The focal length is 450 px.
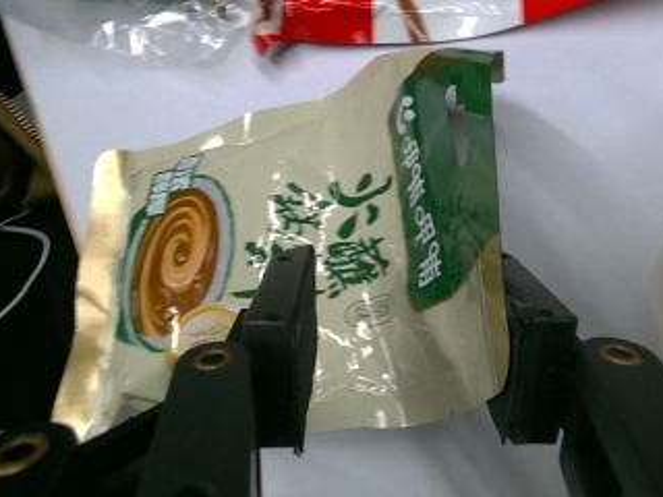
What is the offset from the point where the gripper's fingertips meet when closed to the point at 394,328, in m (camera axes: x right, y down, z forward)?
(0.005, 0.017, 0.019)

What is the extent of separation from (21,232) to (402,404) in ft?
0.931

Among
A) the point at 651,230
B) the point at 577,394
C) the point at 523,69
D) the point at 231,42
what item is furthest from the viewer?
the point at 231,42

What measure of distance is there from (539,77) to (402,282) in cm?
9.2

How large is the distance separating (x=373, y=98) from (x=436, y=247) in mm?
72

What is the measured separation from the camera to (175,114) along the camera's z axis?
214 millimetres

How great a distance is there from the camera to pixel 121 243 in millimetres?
180

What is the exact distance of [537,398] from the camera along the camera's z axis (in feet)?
0.243

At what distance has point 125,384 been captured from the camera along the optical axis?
15.1cm

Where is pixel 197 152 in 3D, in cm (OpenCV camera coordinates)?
(-5.6, -4.1, 19.3)

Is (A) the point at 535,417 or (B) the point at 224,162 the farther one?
(B) the point at 224,162

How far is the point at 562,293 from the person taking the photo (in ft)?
0.426

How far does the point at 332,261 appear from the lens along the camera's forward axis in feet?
0.497

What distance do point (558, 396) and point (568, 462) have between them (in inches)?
0.40

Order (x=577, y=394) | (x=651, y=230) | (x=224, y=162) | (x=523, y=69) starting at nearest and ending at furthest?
1. (x=577, y=394)
2. (x=651, y=230)
3. (x=523, y=69)
4. (x=224, y=162)

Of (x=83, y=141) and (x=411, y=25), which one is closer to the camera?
(x=411, y=25)

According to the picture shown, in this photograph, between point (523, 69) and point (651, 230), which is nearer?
point (651, 230)

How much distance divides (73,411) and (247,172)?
4.08 inches

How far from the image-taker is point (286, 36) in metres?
0.197

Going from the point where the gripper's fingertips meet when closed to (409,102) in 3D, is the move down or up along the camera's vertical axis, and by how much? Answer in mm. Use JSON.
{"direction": "up", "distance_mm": 50}

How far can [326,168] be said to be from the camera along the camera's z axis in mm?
172

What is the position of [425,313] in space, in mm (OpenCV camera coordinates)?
(26, 18, 122)

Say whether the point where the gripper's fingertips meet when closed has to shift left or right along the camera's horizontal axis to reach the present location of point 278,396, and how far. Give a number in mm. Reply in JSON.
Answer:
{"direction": "left", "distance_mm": 23}

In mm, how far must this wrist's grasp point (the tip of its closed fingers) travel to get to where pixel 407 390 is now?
33

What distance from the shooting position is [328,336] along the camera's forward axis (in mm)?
140

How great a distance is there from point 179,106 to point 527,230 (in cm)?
16.5

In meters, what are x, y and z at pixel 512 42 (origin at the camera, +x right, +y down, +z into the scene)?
(0.068, -0.078, 0.166)
